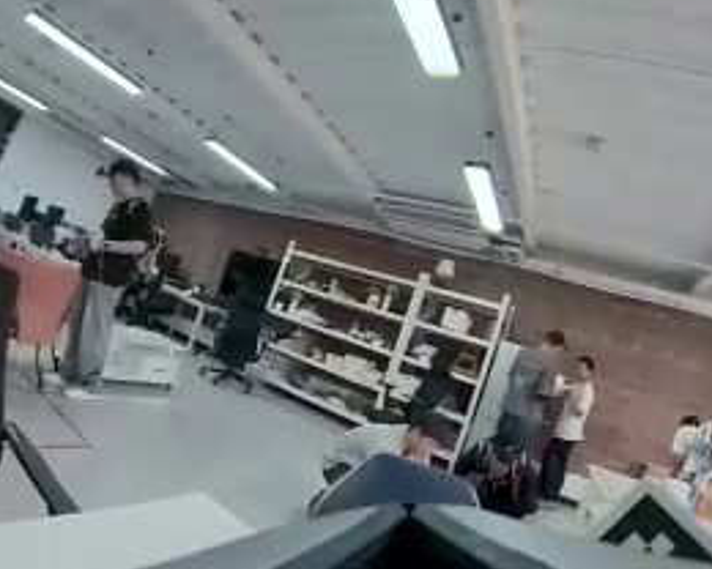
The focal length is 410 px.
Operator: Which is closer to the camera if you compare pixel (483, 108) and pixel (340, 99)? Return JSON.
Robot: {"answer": "pixel (483, 108)"}
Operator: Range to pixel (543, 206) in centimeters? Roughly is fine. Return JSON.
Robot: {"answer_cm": 378}
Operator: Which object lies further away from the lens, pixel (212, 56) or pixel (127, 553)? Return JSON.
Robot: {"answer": "pixel (212, 56)"}
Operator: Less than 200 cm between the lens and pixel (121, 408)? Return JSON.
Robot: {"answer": false}
